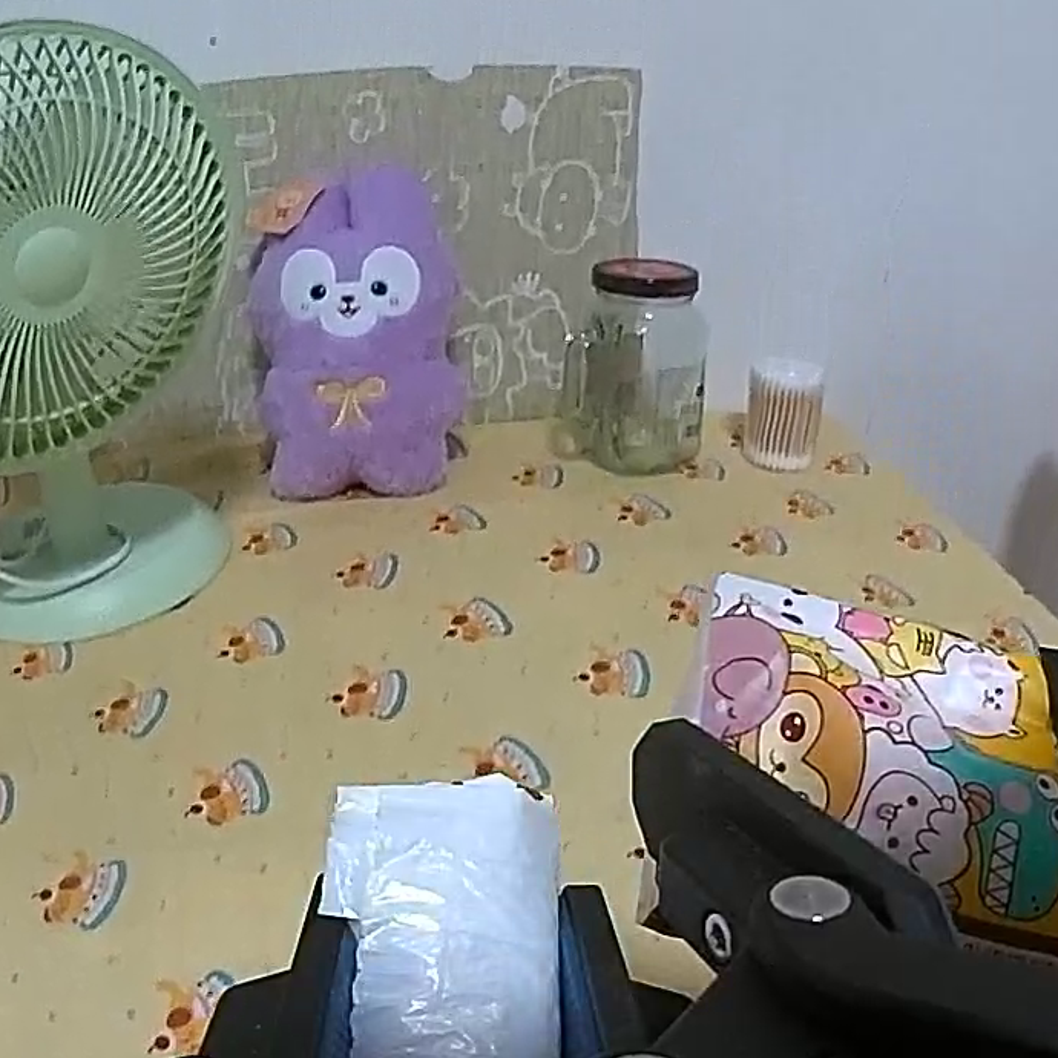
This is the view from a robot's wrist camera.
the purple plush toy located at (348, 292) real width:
0.126 m
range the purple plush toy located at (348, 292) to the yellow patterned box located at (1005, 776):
0.549 m
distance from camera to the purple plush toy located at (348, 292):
0.574 m
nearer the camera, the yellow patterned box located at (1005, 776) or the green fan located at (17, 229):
The yellow patterned box
